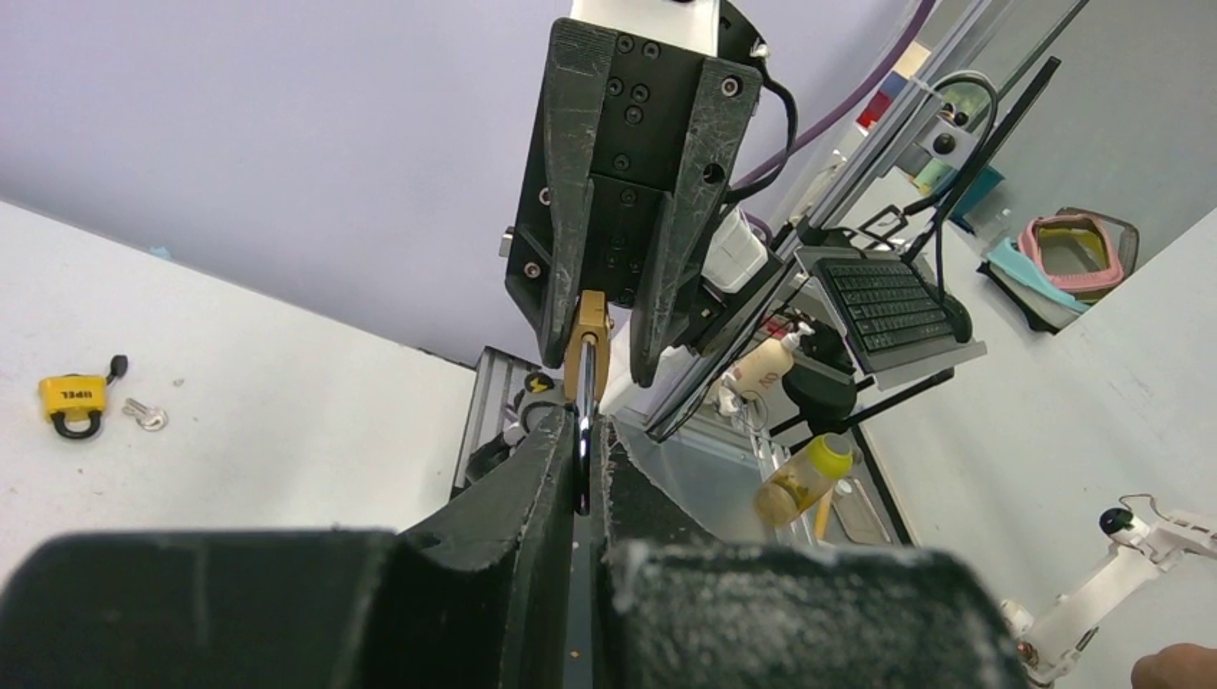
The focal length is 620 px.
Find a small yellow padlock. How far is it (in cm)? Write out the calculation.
Position in the image: (73, 394)
Edges: (82, 374), (99, 427)
Size in pixels = √((99 - 82)² + (427 - 374)²) = 56 px
Physical size ≈ 5.4 cm
Distance = focal length · physical size / size in pixels = 620 · 5.4 / 56 = 59.8 cm
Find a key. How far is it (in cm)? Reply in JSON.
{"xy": [149, 415], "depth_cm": 62.7}
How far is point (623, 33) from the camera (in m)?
0.214
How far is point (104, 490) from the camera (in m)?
0.560
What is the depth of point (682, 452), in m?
1.001
